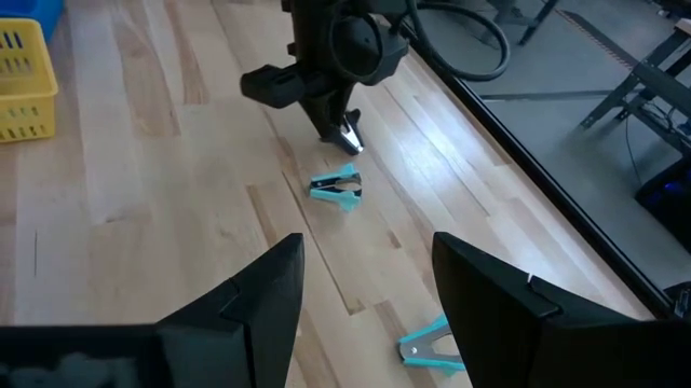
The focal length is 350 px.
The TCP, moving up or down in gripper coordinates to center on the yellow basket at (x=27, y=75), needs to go 4.3 cm up.
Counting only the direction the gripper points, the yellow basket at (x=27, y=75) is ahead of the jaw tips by 27.1 cm.
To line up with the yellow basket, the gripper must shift left.
